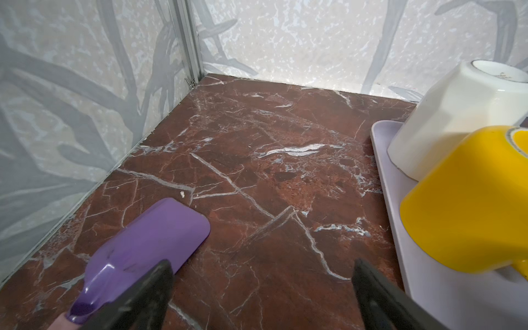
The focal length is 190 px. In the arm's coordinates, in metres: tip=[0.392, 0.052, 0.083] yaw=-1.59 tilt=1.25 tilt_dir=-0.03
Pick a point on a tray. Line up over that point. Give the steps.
Tray: at (479, 301)
Where the gripper would land: (260, 304)
Offset right in the picture: about 0.181 m
Offset up in the picture: about -0.001 m
Picture right, in the arm's axes = (cos(yaw), sin(yaw)) = (cos(-1.59), sin(-1.59)) = (-0.019, -1.000)
Picture up, in the arm's axes = (-sin(yaw), cos(yaw)) = (1.000, -0.019)
Move = offset right * picture right + offset up * picture up = 0.181 * (-0.019, -1.000) + (-0.001) * (1.000, -0.019) = (-0.004, -0.181) m
New position = tip + move = (0.392, 0.052) + (-0.004, -0.181) = (0.388, -0.129) m
Distance to move = sqrt((-0.004)^2 + (-0.181)^2) = 0.181 m
Lined up before the move (within 0.02 m)? 0.181 >= 0.02, so no
